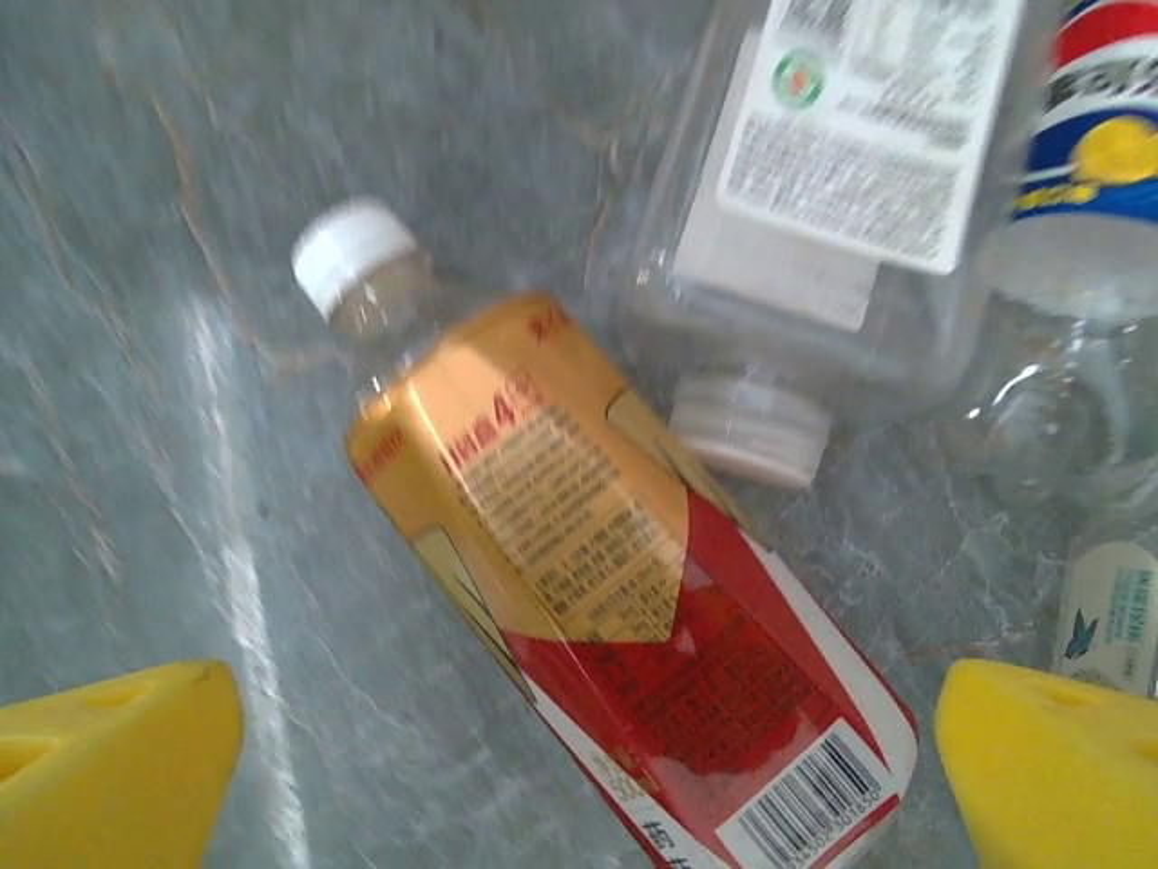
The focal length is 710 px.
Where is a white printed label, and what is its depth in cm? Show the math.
Position in the image: (865, 118)
Endpoints: (749, 78), (988, 139)
Size in pixels = sqrt((988 - 749)^2 + (139 - 78)^2) = 247 px
Actual size: about 6.0 cm
Distance = focal length * actual size / size in pixels = 710 * 6.0 / 247 = 17.2 cm
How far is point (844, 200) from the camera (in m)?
0.168
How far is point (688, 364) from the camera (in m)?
0.200
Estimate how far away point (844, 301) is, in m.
0.174
